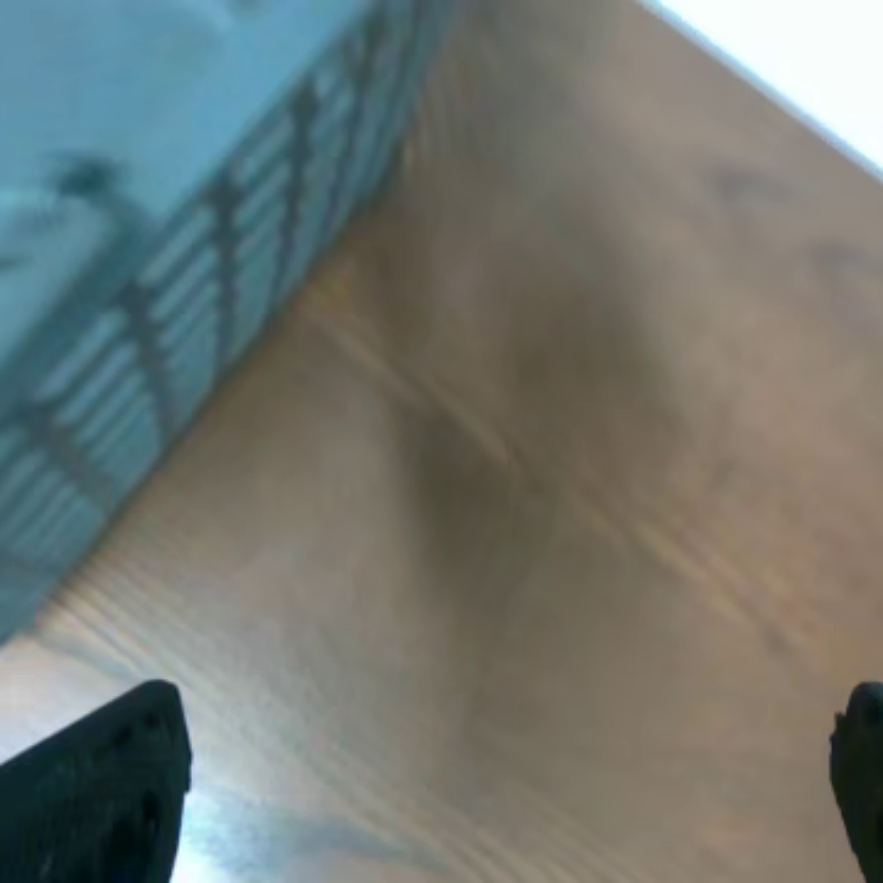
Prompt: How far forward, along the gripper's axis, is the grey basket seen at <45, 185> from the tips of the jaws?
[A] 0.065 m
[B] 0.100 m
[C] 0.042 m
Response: [A] 0.065 m

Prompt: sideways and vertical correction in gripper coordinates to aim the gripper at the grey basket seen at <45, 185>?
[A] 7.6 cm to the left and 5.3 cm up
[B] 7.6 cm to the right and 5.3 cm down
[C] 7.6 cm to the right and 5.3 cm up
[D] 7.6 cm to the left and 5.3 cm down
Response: [A] 7.6 cm to the left and 5.3 cm up

